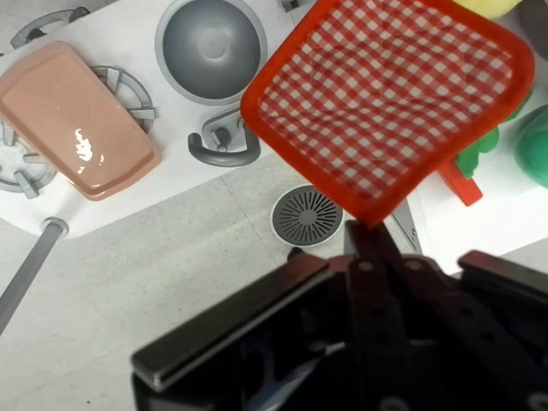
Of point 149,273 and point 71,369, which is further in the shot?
point 71,369

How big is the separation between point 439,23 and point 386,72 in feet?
0.090

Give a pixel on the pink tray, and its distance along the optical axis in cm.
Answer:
(64, 111), 63.7 cm

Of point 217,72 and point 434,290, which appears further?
point 217,72

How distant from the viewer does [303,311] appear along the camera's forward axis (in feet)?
0.374

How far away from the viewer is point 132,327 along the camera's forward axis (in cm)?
151.6

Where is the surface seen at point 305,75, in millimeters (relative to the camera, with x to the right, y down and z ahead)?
(13, -54, 172)

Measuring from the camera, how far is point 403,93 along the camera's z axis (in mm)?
157

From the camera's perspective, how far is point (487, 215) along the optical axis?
0.353 m

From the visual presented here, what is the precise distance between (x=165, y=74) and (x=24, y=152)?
0.256 meters

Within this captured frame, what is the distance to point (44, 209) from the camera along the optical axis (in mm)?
732

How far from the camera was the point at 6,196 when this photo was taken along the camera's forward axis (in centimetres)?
71.2

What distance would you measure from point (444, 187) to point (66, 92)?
21.53 inches

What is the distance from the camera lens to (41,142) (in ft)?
2.150

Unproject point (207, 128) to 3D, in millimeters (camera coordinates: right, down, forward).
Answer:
(-104, -121, 666)

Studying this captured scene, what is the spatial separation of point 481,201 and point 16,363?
1730mm

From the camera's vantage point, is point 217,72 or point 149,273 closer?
point 217,72

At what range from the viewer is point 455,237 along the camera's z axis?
0.360 metres
